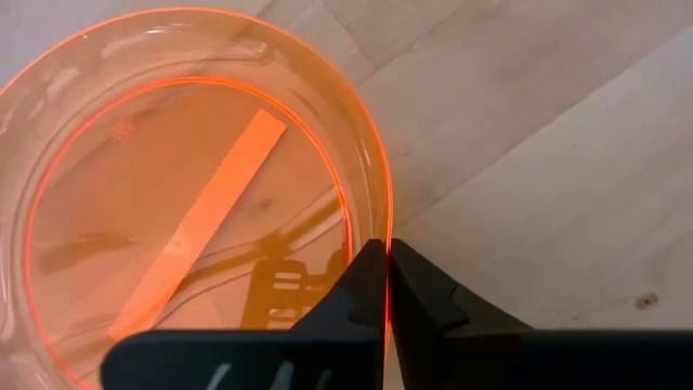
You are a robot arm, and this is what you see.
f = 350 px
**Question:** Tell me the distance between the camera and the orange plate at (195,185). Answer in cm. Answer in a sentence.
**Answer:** It's roughly 11.7 cm from the lens.

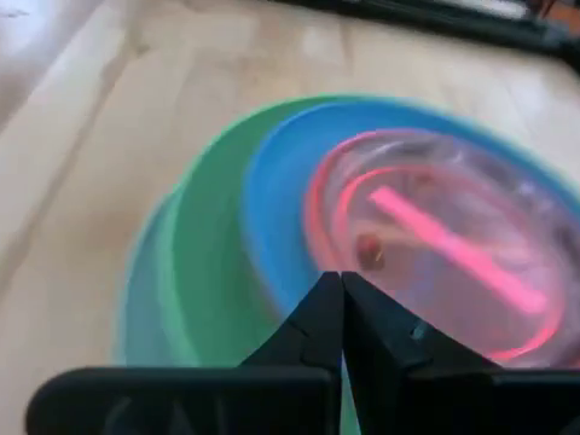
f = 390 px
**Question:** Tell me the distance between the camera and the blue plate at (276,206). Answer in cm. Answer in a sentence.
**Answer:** It's roughly 18.9 cm from the lens.

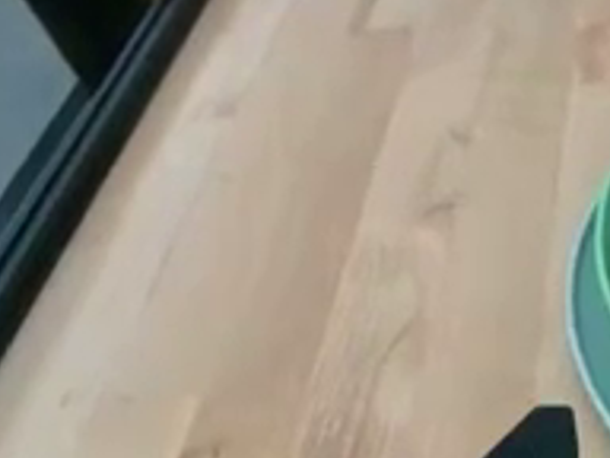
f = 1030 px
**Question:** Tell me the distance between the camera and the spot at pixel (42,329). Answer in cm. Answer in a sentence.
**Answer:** It's roughly 51.1 cm from the lens.

